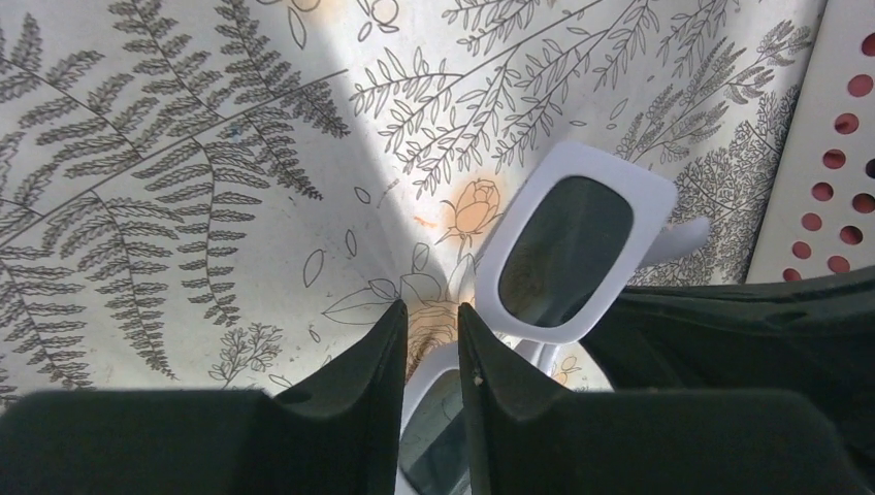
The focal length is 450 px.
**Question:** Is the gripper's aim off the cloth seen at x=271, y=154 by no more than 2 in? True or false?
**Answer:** false

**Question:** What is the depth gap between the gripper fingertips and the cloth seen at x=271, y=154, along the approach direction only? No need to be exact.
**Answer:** roughly 0.01 m

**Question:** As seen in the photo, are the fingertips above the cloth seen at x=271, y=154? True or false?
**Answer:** false

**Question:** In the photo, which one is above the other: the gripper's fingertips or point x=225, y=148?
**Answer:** point x=225, y=148

